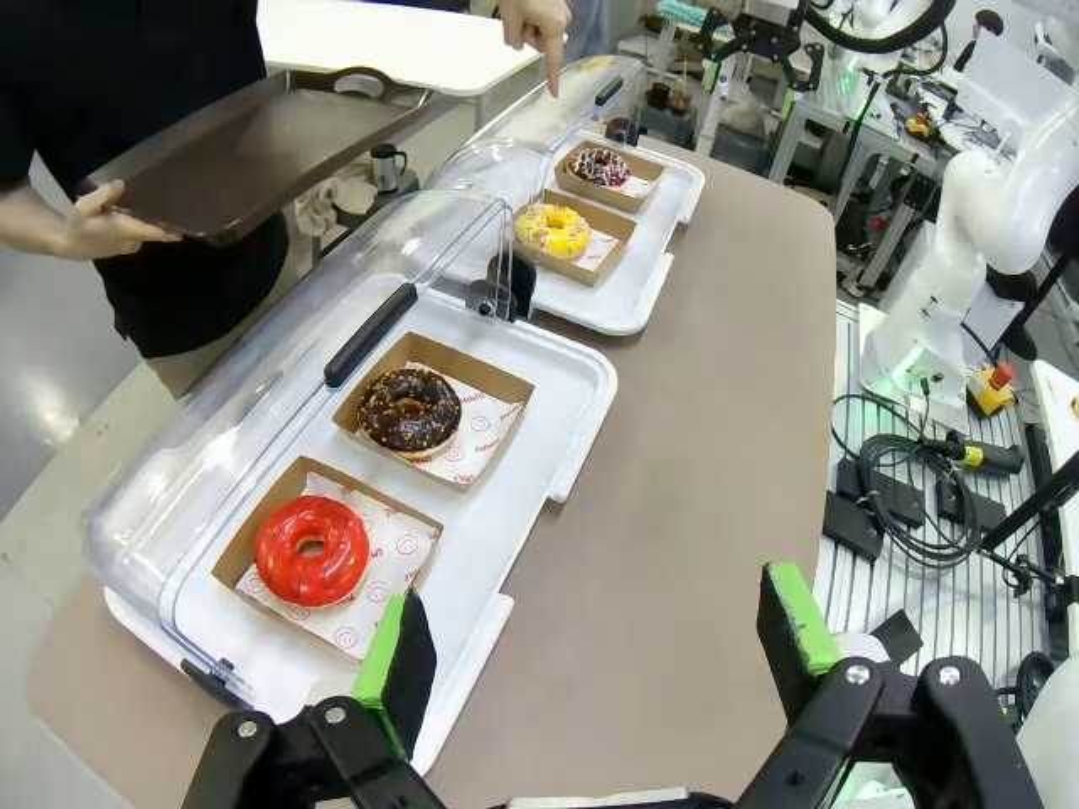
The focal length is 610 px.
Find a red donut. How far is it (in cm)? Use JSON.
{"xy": [321, 580], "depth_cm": 42.1}
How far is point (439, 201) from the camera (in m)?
0.491
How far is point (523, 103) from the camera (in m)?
0.649
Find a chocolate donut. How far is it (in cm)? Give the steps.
Position in the image: (410, 408)
Edge pixels: (368, 389), (454, 432)
Apparent size = sqrt((454 - 368)**2 + (432 - 389)**2) = 96 px
Physical size ~ 8.7 cm
Distance from the camera = focal length * physical size / apparent size = 610 * 8.7 / 96 = 55.3 cm
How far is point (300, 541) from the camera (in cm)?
44.0
